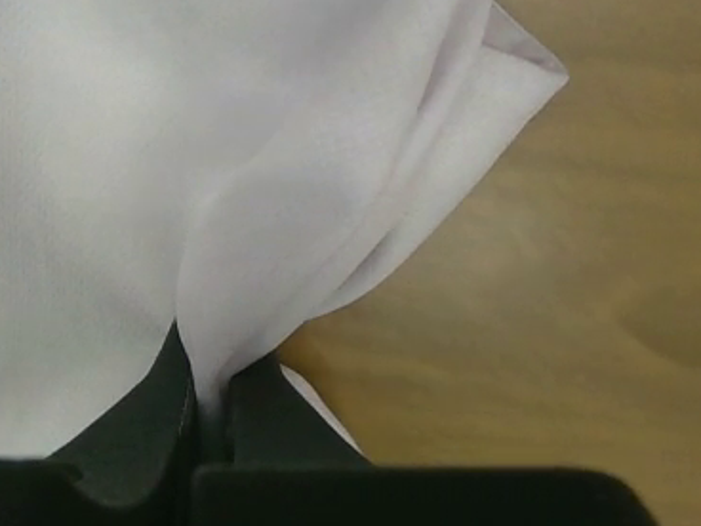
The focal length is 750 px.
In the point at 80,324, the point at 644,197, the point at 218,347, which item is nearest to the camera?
the point at 218,347

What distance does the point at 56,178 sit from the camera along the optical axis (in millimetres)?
131

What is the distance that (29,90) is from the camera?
12.5 centimetres

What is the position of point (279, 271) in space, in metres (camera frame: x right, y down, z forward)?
(-0.012, 0.001, 0.126)

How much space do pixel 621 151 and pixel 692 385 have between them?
0.212 feet

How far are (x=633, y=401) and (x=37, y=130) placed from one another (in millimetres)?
148

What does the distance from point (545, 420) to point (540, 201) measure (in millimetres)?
57

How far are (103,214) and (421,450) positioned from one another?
97 mm

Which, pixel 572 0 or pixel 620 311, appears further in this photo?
pixel 620 311

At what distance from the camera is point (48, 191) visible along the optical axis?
13.2cm

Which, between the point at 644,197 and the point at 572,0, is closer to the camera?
the point at 572,0

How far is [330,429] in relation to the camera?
9.0cm

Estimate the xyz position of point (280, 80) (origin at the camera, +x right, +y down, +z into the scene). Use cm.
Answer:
(-1.2, -3.1, 12.7)

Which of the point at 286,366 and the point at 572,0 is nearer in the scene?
the point at 572,0

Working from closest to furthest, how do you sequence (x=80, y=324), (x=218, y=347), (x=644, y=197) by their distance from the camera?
(x=218, y=347)
(x=80, y=324)
(x=644, y=197)

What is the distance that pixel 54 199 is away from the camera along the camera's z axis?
0.435 feet

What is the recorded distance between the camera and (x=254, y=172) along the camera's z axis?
4.98 inches

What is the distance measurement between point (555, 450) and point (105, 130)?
5.18 inches

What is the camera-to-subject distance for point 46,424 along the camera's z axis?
0.15 m

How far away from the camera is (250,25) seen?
0.12 metres

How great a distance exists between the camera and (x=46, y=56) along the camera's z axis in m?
0.12

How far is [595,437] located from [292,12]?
0.418 ft

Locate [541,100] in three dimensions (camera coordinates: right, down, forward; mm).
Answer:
(36, -31, 147)
